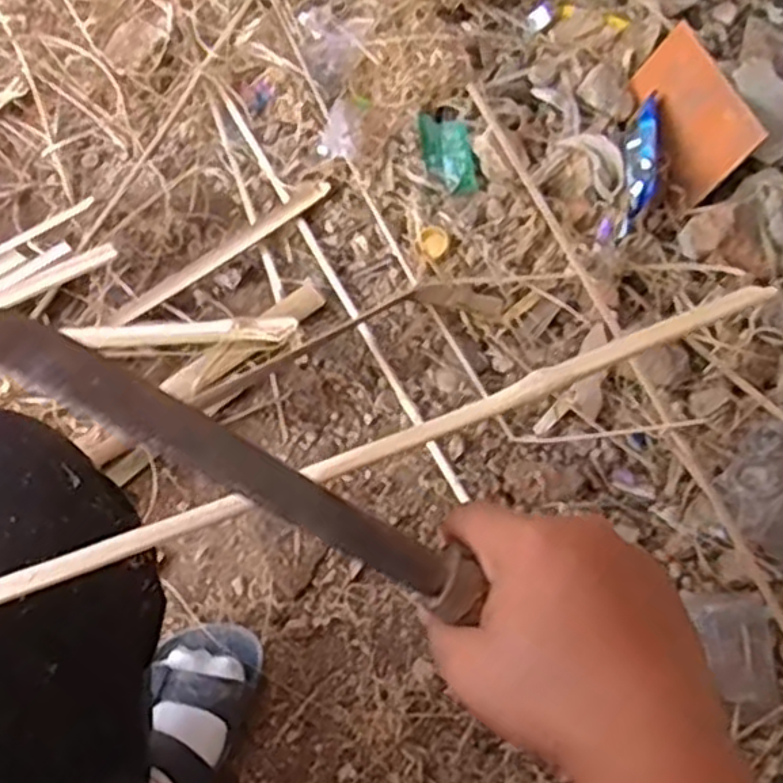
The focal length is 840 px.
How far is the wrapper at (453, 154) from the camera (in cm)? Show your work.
Endpoints: (428, 114), (454, 196)
True size ~ 10.2 cm
Size in pixels = sqrt((454 - 428)**2 + (196 - 114)**2) = 86 px
Distance = focal length * true size / size in pixels = 840 * 10.2 / 86 = 99.6 cm
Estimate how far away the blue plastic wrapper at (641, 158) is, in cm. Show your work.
Endpoints: (653, 94), (620, 238)
True size ~ 16.9 cm
Size in pixels = sqrt((653 - 620)**2 + (238 - 94)**2) = 148 px
Distance = focal length * true size / size in pixels = 840 * 16.9 / 148 = 95.9 cm
